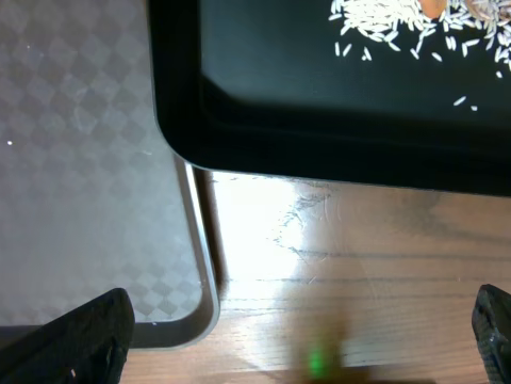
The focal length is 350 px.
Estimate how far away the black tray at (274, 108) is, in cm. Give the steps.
Actual size ≈ 7.5 cm
Edge pixels: (387, 183), (400, 34)
Size in the image = √((400 - 387)² + (183 - 34)²) = 150 px
Distance = focal length × actual size / size in the image = 350 × 7.5 / 150 = 17.5 cm
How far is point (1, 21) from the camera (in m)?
0.169
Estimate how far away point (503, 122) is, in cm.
19.1
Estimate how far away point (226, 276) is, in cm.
24.5
